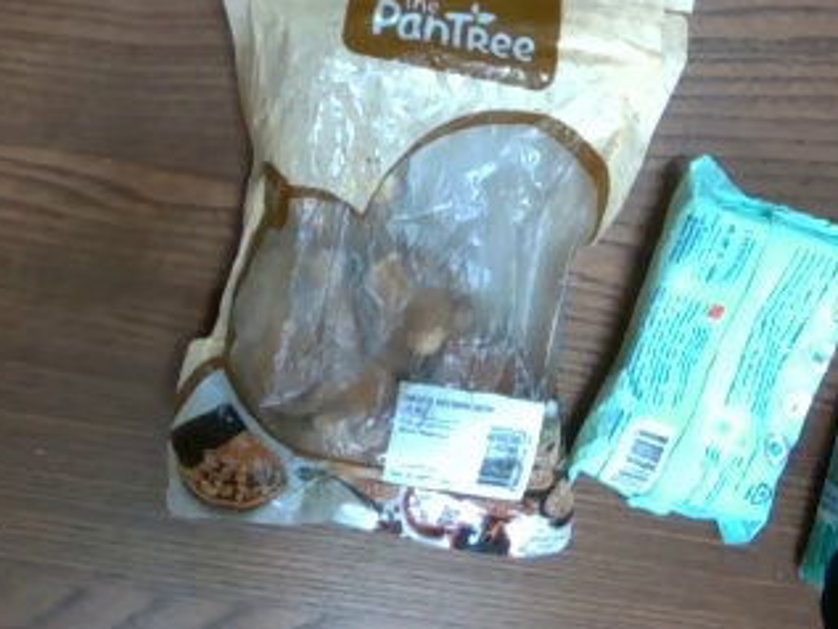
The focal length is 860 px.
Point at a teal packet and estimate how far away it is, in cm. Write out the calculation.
Position in the image: (762, 270)
Endpoints: (653, 512), (786, 206)
Apparent span = sqrt((786 - 653)^2 + (512 - 206)^2) = 334 px
Physical span ≈ 11.8 cm
Depth = focal length * physical span / apparent span = 860 * 11.8 / 334 = 30.4 cm
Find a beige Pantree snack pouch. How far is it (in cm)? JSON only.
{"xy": [461, 40], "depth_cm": 28.0}
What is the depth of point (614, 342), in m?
0.32
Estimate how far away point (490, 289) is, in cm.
28.7
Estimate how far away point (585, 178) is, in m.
0.29
